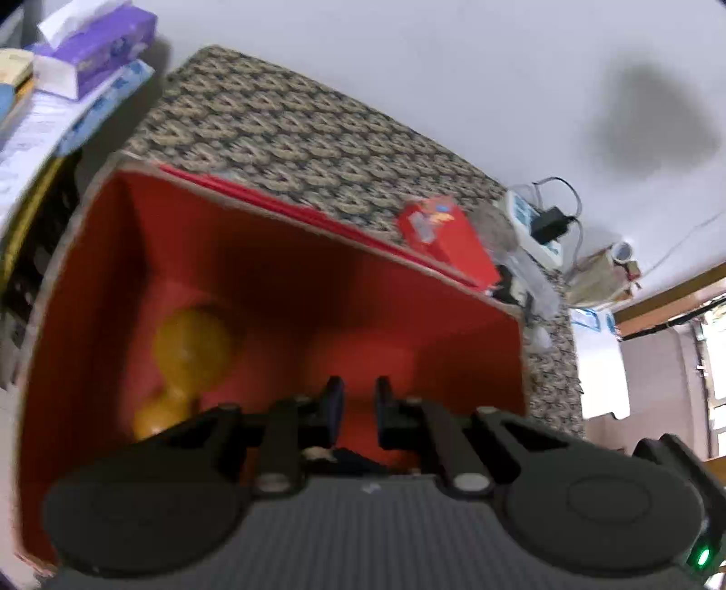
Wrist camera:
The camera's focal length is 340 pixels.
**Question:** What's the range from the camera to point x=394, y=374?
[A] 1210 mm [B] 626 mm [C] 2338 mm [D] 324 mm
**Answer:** [D]

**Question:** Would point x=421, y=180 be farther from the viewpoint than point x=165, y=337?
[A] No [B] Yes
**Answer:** [B]

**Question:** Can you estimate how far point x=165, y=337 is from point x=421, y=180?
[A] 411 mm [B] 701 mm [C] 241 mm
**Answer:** [A]

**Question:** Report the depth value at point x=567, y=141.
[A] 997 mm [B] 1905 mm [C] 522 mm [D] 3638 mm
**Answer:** [C]

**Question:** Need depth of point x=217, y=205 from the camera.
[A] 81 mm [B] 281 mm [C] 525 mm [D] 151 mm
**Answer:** [D]

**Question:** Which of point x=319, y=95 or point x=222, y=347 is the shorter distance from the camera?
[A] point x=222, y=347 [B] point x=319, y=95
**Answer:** [A]

